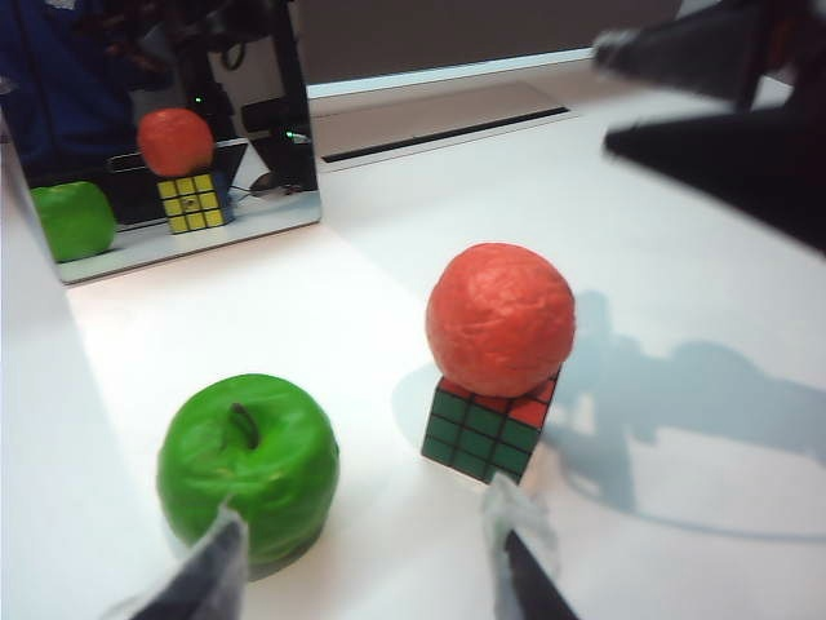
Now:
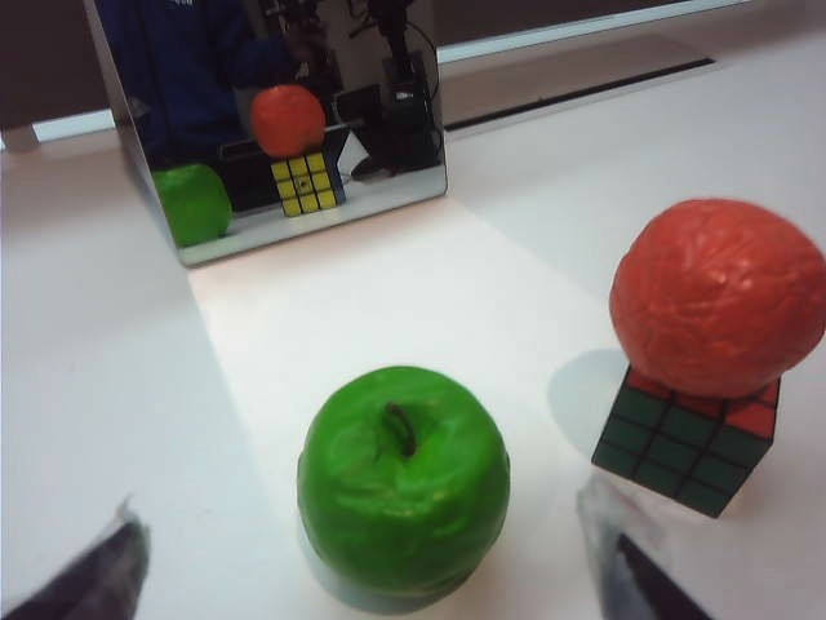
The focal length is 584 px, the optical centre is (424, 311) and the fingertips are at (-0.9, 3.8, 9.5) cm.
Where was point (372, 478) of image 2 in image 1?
[217, 465]
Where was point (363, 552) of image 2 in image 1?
[206, 524]
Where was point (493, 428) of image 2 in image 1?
[326, 423]
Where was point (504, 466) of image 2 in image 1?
[332, 452]
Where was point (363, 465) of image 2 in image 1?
[209, 454]
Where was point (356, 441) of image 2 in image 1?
[206, 435]
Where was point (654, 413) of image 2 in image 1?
[460, 411]
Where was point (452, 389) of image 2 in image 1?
[293, 393]
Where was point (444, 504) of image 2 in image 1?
[277, 483]
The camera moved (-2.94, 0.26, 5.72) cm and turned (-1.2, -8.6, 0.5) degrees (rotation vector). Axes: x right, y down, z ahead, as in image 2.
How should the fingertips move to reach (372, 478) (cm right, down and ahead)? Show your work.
Match in image 1: (217, 465)
Lens distortion: small
Without the rotation = (217, 465) rotated by (1.2, 8.6, -0.5) degrees = (313, 447)
Disparity in x = 313 - 372 = -59 px
Pixels from centre = 313 - 424 = -111 px
Depth = (focal length * move right - pixels from centre * move ahead) / disparity = (584 * (-2.94) - (-111) * 5.72) / (-59) = (-1716.96 - (-634.92)) / (-59) = -1082.04 / (-59) = 18.3 cm
Right of the camera = (x - centre x) * depth / focal length = (372 - 424) * 18.3 / 584 = -1.6 cm
Down from the camera = (y - centre y) * depth / focal length = (478 - 311) * 18.3 / 584 = 5.2 cm
From the fingertips = (right, down, depth) - fingertips = (-1.6, 5.2, 18.3) - (-0.9, 3.8, 9.5) = (-0.7, 1.4, 8.8) cm
If I closed now, would that point be between the fingertips? no
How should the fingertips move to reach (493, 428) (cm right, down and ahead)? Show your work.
Match in image 1: (326, 423)
Lens distortion: small
Without the rotation = (326, 423) rotated by (1.2, 8.6, -0.5) degrees = (416, 409)
Disparity in x = 416 - 493 = -77 px
Pixels from centre = 416 - 424 = -8 px
Depth = (focal length * move right - pixels from centre * move ahead) / disparity = (584 * (-2.94) - (-8) * 5.72) / (-77) = (-1716.96 - (-45.76)) / (-77) = -1671.2 / (-77) = 21.7 cm
Right of the camera = (x - centre x) * depth / focal length = (493 - 424) * 21.7 / 584 = 2.6 cm
Down from the camera = (y - centre y) * depth / focal length = (428 - 311) * 21.7 / 584 = 4.3 cm
From the fingertips = (right, down, depth) - fingertips = (2.6, 4.3, 21.7) - (-0.9, 3.8, 9.5) = (3.5, 0.5, 12.2) cm
If I closed now, would that point be between the fingertips? no
